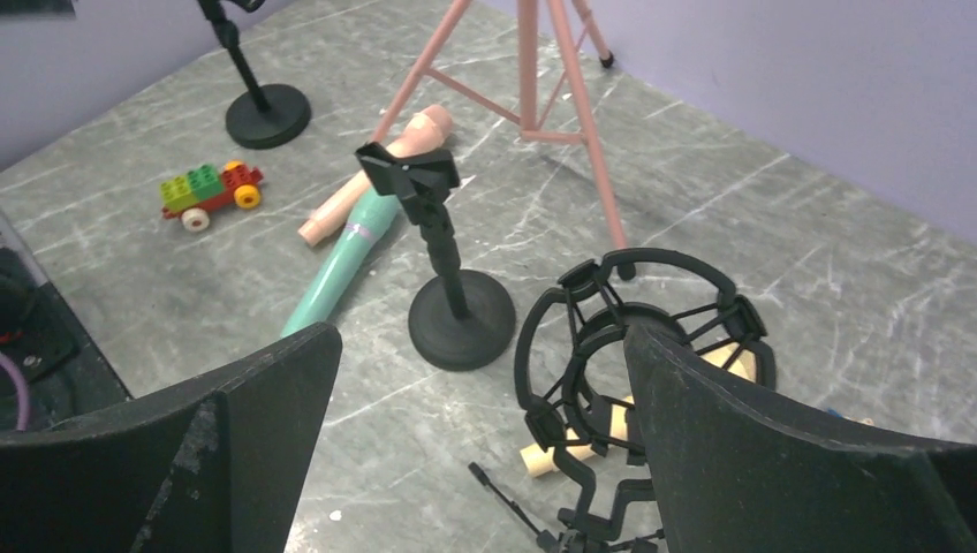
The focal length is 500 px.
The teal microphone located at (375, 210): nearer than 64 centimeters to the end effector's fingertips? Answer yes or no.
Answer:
yes
